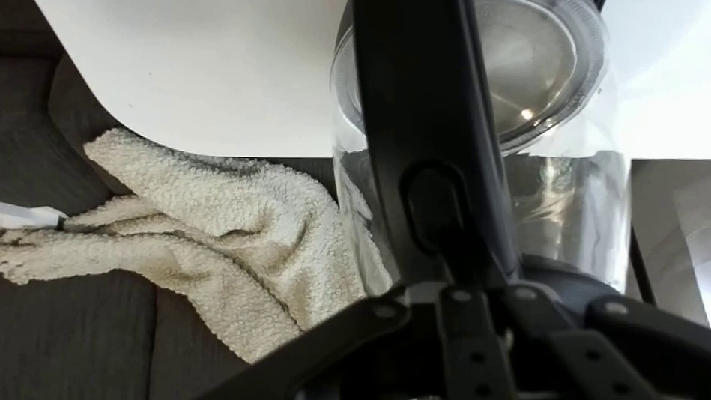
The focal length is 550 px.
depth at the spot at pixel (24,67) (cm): 96.2
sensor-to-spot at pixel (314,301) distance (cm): 106.6
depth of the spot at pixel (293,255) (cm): 103.9
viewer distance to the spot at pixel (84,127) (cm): 94.0
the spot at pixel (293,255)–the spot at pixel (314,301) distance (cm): 10.4
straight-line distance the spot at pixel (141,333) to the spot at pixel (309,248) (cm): 51.8
